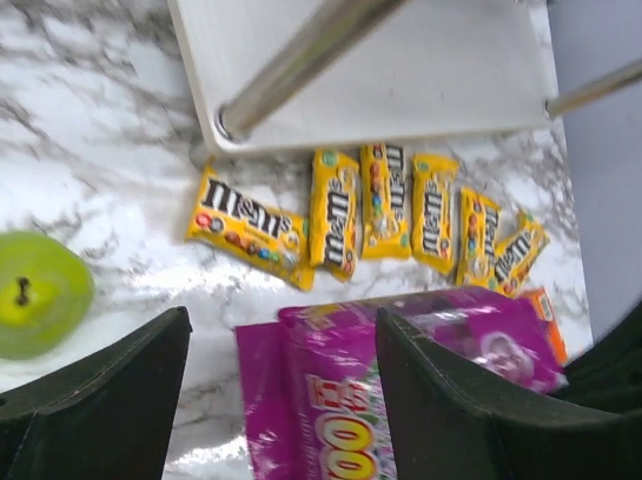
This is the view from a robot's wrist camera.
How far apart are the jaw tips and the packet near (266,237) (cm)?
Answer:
I'd put it at 23.8 cm.
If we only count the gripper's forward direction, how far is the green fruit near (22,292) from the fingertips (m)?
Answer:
About 0.050 m along the axis.
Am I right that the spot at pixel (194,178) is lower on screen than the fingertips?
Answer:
No.
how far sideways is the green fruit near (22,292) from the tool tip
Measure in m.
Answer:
I'd say 0.127 m left.
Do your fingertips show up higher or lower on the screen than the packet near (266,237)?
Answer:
In the image, the fingertips appear lower than the packet near (266,237).
